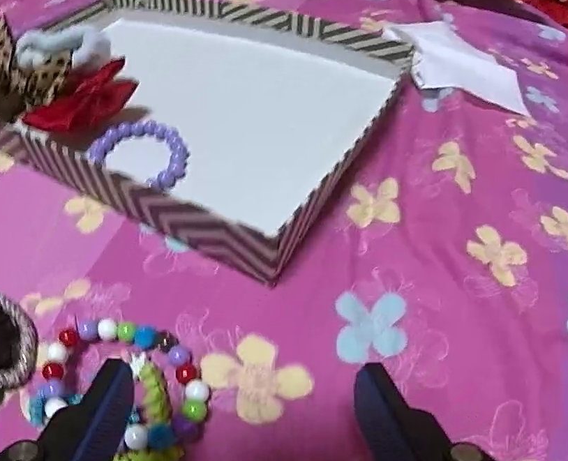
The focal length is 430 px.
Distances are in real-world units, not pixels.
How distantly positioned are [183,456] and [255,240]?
0.300 feet

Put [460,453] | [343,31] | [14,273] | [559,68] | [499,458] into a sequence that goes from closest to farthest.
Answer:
[460,453], [499,458], [14,273], [343,31], [559,68]

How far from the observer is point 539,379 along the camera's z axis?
168mm

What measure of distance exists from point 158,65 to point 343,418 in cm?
31.1

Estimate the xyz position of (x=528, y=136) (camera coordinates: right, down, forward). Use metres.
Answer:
(0.197, -0.077, 0.297)

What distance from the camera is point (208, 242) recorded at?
19.5cm

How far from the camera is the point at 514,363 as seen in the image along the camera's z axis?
0.569 ft

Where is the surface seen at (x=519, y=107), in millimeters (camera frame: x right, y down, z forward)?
(207, -109, 322)

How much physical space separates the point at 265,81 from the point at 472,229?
0.187 meters

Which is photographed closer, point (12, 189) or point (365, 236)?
point (365, 236)

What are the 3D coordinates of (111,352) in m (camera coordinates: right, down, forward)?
(-0.075, 0.054, 0.172)

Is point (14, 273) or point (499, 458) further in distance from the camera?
point (14, 273)

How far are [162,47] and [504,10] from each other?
46.9 centimetres

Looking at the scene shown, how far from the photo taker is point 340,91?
0.311 m

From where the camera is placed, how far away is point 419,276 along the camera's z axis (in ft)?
0.667

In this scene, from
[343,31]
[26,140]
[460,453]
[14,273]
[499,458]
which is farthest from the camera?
[343,31]

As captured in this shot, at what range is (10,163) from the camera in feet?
0.842

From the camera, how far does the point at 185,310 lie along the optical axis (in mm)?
189

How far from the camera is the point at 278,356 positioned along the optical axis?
0.576 ft

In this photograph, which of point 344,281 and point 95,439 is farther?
point 344,281

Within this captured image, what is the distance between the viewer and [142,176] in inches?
9.53

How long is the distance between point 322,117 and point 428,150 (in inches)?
2.97

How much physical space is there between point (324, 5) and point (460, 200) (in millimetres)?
331
